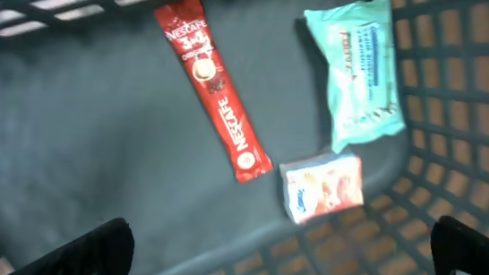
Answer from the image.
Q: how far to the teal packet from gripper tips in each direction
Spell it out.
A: right by seventy-one millimetres / up by seven millimetres / forward by one hundred ninety-two millimetres
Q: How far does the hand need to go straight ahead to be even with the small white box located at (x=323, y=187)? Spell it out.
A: one hundred fifty-three millimetres
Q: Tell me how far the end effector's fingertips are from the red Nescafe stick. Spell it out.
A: one hundred seventy-five millimetres
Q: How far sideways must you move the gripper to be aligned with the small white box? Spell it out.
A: right by thirty-eight millimetres
